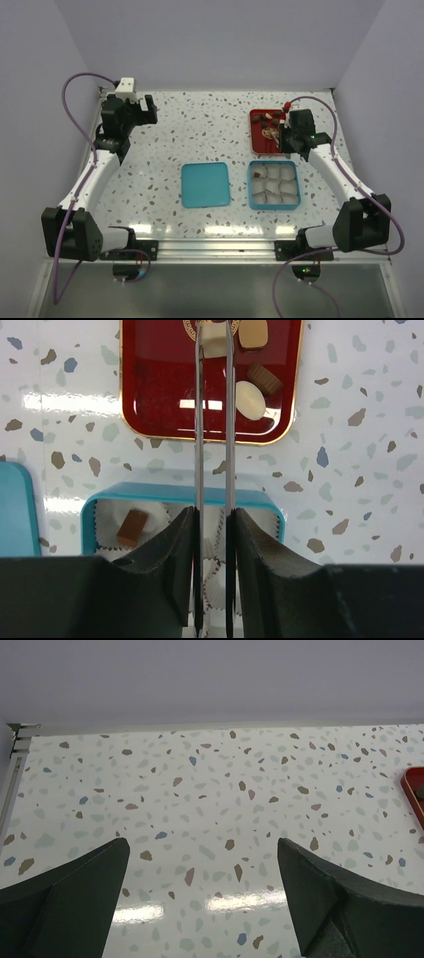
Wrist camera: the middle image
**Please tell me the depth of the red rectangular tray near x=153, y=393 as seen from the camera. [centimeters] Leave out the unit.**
26.4

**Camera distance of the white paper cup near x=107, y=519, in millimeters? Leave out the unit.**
275

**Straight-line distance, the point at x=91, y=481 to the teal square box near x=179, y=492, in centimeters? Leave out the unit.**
10.7

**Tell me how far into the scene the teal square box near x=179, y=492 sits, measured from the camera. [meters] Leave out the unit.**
0.249

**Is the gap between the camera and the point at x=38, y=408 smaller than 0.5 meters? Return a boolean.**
true

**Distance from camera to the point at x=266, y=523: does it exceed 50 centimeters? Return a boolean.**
false

